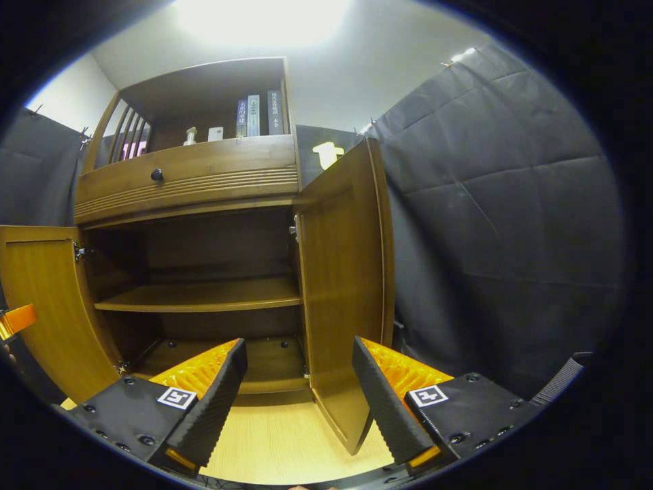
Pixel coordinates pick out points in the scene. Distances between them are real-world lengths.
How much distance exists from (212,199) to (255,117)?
0.318m

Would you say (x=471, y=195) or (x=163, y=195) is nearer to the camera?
(x=163, y=195)

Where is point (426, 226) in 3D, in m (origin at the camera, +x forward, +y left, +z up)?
(0.910, -0.455, 0.096)

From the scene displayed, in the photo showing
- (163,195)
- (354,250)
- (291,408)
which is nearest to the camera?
(354,250)

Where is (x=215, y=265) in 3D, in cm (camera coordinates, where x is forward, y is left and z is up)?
(65.5, 36.6, -7.5)

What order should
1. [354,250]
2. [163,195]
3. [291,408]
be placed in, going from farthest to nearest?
[291,408] > [163,195] > [354,250]

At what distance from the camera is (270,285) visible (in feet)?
1.714

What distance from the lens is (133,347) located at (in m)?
0.385

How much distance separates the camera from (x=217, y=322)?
67.7 centimetres

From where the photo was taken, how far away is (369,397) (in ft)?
0.300

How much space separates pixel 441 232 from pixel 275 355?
2.717ft

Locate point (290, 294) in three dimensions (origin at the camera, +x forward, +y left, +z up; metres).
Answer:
(0.439, 0.073, -0.117)

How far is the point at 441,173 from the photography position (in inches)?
30.70

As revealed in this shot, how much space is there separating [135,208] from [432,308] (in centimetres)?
111.2

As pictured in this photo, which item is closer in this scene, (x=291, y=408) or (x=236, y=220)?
(x=291, y=408)

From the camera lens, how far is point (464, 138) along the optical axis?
0.610 m

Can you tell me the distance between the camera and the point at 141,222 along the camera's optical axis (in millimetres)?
329

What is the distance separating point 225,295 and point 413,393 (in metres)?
0.457

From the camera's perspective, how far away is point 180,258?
0.608m

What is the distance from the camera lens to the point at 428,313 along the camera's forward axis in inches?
35.46

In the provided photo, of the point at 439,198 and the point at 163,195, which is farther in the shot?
the point at 439,198

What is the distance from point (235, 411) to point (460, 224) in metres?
1.037

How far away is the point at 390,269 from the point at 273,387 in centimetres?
52.0
